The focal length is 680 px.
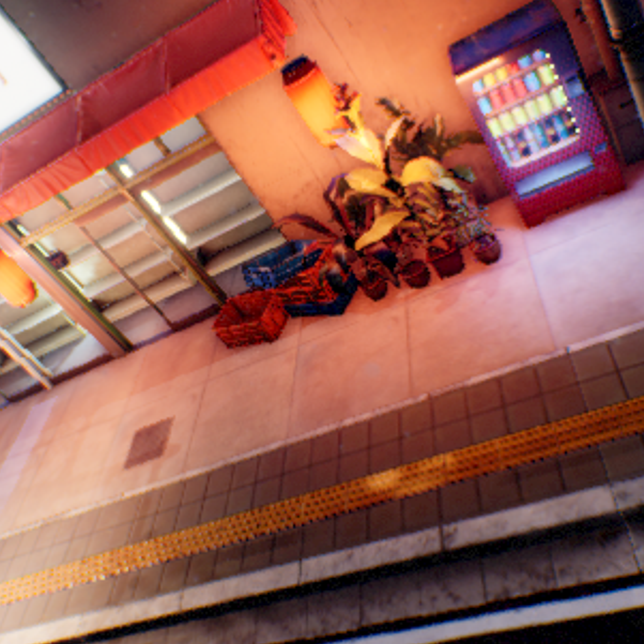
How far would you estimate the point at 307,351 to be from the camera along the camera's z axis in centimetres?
860

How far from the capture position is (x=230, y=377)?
9.10 m

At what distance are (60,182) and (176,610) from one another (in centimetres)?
483

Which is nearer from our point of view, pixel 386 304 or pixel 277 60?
pixel 277 60

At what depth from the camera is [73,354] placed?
1233cm

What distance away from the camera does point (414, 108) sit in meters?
7.96

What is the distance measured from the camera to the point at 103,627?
7.12 m

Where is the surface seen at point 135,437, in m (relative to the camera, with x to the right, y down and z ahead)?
(-2.55, 1.55, 9.30)

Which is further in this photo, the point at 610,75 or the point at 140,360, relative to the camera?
the point at 140,360

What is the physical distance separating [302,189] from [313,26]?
81.2 inches

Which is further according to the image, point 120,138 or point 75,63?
point 75,63

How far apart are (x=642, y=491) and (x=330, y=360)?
12.7 ft

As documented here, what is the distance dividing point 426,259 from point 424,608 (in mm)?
3843

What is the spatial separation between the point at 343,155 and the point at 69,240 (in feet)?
19.3

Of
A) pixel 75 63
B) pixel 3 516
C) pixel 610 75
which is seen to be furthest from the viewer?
pixel 3 516

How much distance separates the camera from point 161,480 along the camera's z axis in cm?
833

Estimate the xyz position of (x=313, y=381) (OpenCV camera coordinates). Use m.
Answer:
(-0.12, 0.69, 8.11)

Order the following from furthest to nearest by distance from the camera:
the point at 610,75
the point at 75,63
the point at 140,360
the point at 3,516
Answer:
the point at 140,360, the point at 3,516, the point at 75,63, the point at 610,75

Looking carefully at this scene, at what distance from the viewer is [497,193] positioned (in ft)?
28.4

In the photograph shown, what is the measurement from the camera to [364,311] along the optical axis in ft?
28.0

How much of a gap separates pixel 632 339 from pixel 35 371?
941cm

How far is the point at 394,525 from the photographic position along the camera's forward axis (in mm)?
6122

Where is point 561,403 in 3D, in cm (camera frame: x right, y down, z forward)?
(207, 69, 609)
